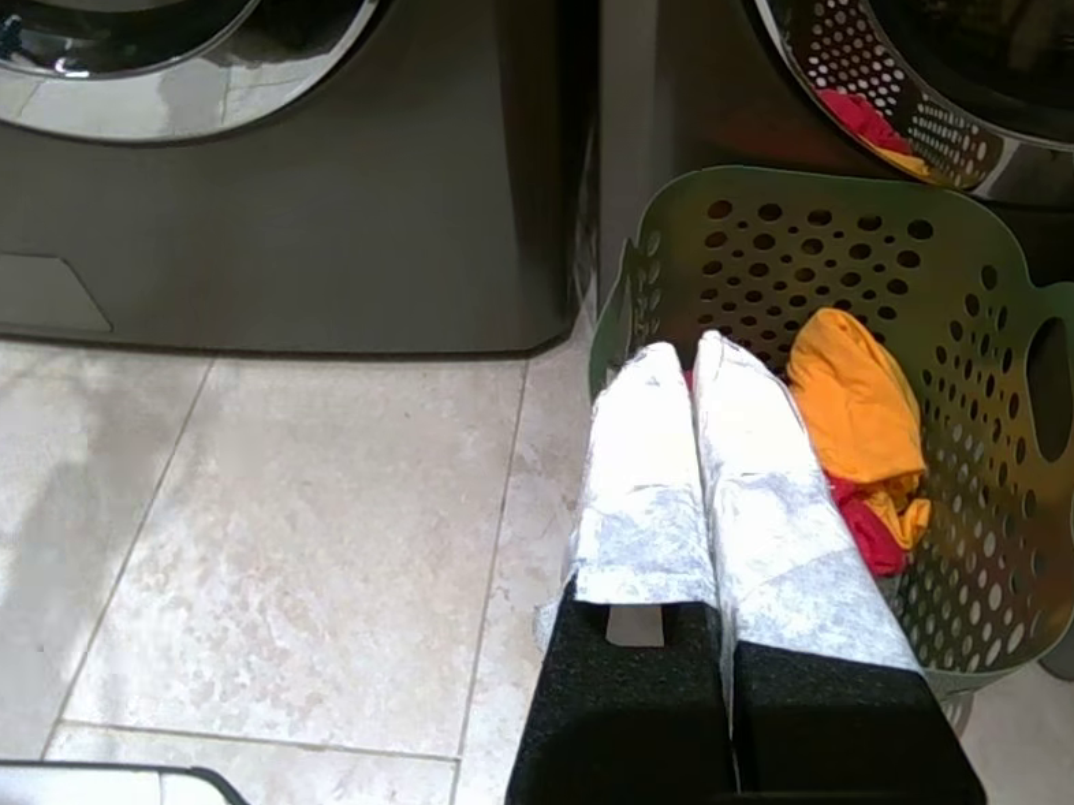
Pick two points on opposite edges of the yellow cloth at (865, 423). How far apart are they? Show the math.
Physical size ~ 20.6 cm
Endpoints: (819, 310), (913, 542)
Apparent size = sqrt((913 - 819)**2 + (542 - 310)**2) = 250 px
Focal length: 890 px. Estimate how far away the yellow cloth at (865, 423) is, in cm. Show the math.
Depth = focal length * physical size / apparent size = 890 * 20.6 / 250 = 73.3 cm
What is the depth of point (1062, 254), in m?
0.69
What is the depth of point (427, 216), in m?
0.77
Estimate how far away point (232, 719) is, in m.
0.74
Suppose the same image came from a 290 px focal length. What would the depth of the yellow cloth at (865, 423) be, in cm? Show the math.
Depth = focal length * physical size / apparent size = 290 * 20.6 / 250 = 23.9 cm
